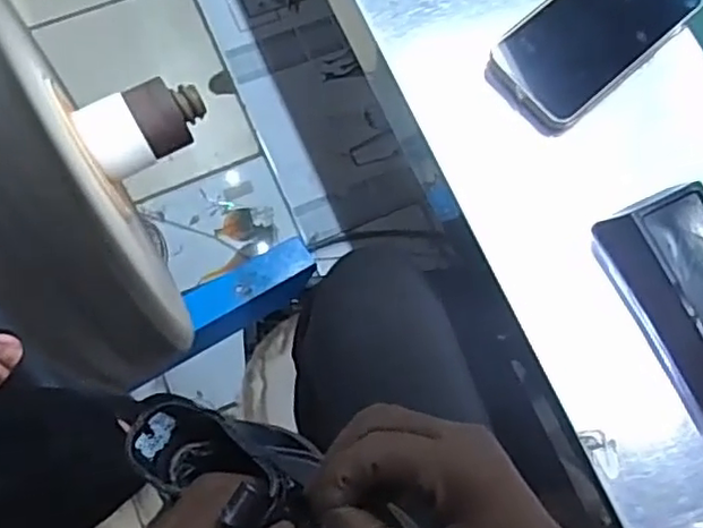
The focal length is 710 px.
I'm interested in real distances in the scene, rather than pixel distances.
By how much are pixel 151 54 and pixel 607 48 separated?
1.031m

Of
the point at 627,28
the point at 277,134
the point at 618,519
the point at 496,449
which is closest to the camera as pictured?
the point at 496,449

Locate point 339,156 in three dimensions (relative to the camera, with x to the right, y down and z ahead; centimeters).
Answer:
(-2.2, -19.5, 129.9)

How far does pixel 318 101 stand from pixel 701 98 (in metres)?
0.877

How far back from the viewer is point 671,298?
445mm

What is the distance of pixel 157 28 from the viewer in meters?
1.350

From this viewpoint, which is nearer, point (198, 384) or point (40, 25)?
point (198, 384)

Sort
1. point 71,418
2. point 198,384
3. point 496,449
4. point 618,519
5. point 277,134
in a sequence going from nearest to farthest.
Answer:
1. point 496,449
2. point 618,519
3. point 71,418
4. point 198,384
5. point 277,134

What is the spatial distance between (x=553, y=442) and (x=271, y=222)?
2.714ft

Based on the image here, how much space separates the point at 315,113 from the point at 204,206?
0.265 m

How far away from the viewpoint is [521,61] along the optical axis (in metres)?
0.508

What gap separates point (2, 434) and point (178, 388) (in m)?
0.561

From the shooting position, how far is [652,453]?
44.9 centimetres

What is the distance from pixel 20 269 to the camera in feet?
1.030

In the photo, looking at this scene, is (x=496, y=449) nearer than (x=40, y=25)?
Yes

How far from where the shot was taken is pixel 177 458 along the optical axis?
0.404 m

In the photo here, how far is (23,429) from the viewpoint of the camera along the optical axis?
63.0cm

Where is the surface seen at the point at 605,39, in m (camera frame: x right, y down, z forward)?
(0.185, -0.164, 0.509)

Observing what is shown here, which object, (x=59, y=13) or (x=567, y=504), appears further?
(x=59, y=13)

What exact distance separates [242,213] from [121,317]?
92.5 cm

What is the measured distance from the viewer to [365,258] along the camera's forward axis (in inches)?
20.95

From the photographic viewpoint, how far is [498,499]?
29.7 centimetres

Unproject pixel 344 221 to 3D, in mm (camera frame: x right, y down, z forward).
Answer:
(-12, -76, 1273)
